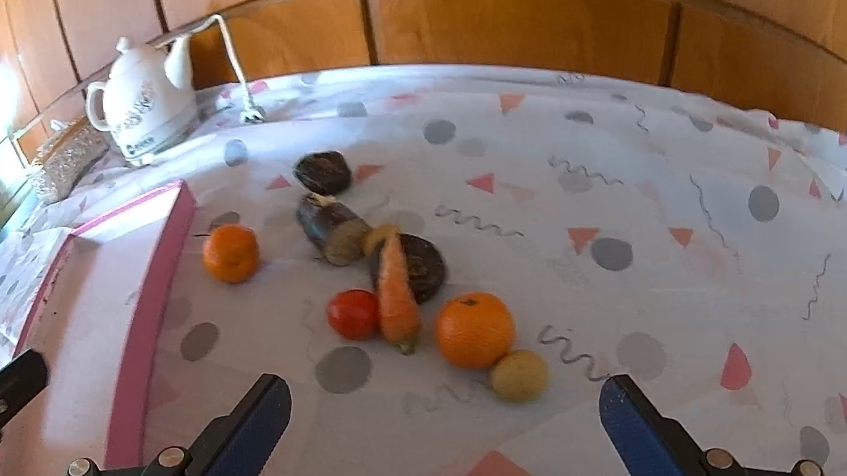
To carry the red tomato near <354, 317> over to the small yellow fruit near <519, 378>, should the arm head toward the left side of the frame?
No.
If the frame were rotated by two half-turns, where would the small yellow fruit near <519, 378> sit relative to the red tomato near <354, 317>, right or left?
Right.
